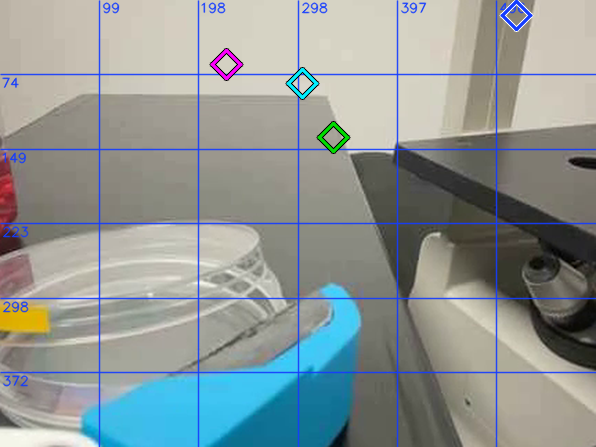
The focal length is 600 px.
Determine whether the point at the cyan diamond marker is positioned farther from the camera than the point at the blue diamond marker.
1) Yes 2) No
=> 1) Yes
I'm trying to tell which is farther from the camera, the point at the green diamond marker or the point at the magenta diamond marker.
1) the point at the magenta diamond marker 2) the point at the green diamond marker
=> 1) the point at the magenta diamond marker
